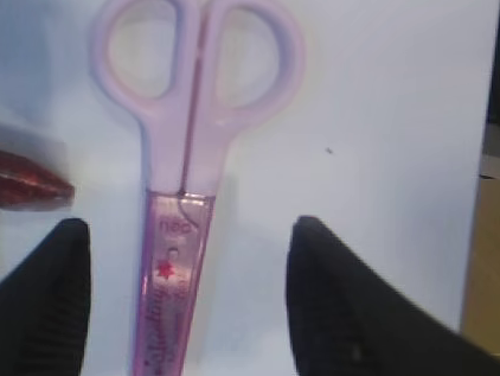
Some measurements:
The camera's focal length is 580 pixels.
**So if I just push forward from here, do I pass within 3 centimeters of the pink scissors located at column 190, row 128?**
Yes

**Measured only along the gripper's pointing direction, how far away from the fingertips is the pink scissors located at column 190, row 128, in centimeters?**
3.7 centimeters

